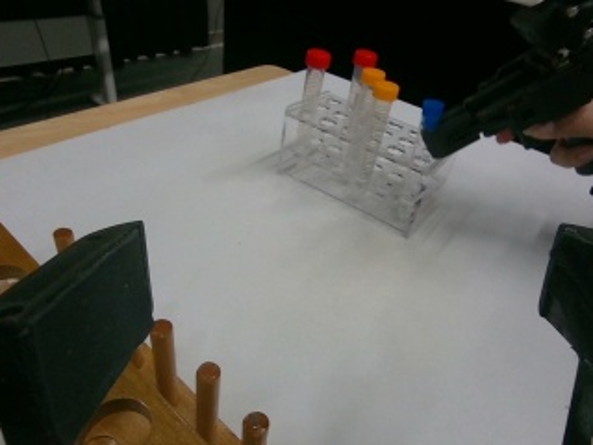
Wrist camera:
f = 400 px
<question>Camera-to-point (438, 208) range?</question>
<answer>about 16.3 inches</answer>
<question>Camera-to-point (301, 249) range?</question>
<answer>about 13.4 inches</answer>
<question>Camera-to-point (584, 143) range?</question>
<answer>about 12.2 inches</answer>
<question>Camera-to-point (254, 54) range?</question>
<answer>about 57.3 inches</answer>
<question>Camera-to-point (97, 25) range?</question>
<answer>about 63.6 inches</answer>
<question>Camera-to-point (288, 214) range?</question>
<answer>about 14.9 inches</answer>
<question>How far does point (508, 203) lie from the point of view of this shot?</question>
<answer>about 17.3 inches</answer>
